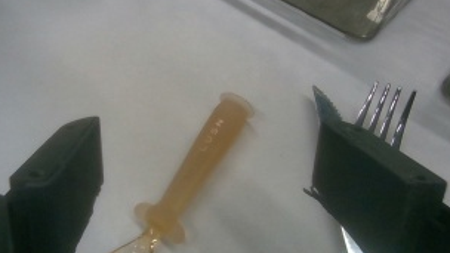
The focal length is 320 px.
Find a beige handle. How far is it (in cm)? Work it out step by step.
Pixel: (224, 126)
Edge pixels: (155, 230), (232, 93)
Apparent size = sqrt((232 - 155)^2 + (230 - 93)^2) = 157 px
Real size: about 8.5 cm
Distance = focal length * real size / apparent size = 320 * 8.5 / 157 = 17.3 cm
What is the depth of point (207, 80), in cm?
20.0
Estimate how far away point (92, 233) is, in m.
0.16
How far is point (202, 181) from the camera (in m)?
0.16
